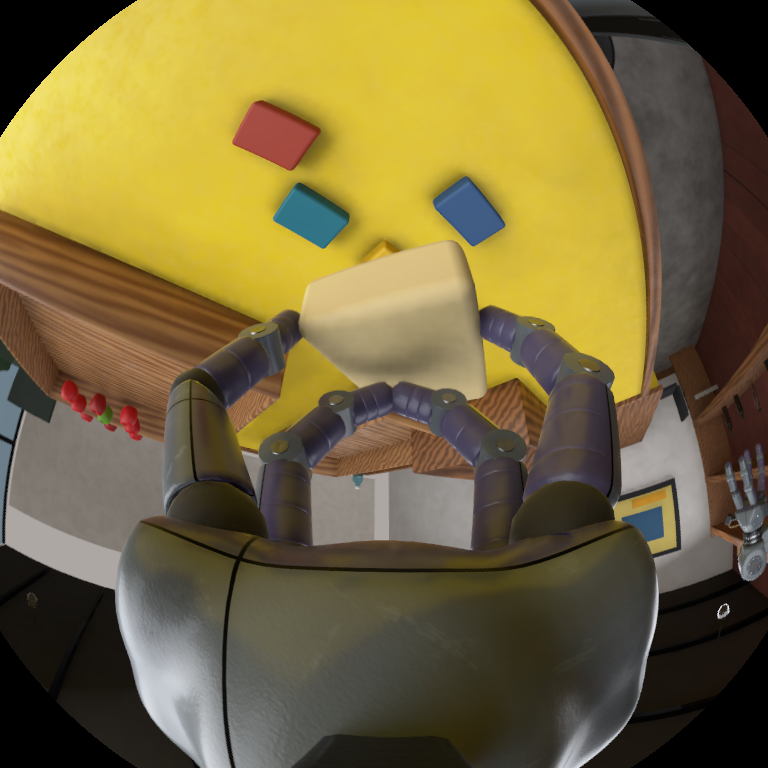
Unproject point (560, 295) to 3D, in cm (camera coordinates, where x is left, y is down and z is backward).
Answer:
(-50.4, -25.3, -64.6)

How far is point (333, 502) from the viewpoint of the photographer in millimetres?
8599

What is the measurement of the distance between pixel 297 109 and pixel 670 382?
5393mm

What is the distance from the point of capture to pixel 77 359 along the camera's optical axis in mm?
827

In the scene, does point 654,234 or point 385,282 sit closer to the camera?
point 385,282

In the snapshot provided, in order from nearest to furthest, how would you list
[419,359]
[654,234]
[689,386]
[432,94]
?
[419,359] < [432,94] < [654,234] < [689,386]

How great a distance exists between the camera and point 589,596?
0.020 metres

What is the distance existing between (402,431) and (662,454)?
171.54 inches

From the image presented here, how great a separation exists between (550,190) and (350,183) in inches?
15.74

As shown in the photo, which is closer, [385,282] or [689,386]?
[385,282]

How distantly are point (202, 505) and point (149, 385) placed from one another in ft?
5.301

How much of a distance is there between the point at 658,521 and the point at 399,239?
491.6 centimetres

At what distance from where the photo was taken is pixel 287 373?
1.044 meters

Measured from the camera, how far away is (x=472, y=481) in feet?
16.895

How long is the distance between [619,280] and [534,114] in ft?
1.795

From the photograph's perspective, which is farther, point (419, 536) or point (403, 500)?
point (403, 500)

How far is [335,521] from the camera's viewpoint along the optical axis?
8354 mm

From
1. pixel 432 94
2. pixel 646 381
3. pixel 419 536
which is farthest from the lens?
pixel 419 536

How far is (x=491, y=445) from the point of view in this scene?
109 millimetres

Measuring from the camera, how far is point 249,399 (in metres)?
0.958

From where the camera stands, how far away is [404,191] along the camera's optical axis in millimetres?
433

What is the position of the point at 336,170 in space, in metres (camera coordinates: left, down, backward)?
(0.086, -0.388, -0.390)

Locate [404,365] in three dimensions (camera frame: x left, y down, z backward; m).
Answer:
(-0.012, -0.011, -0.159)
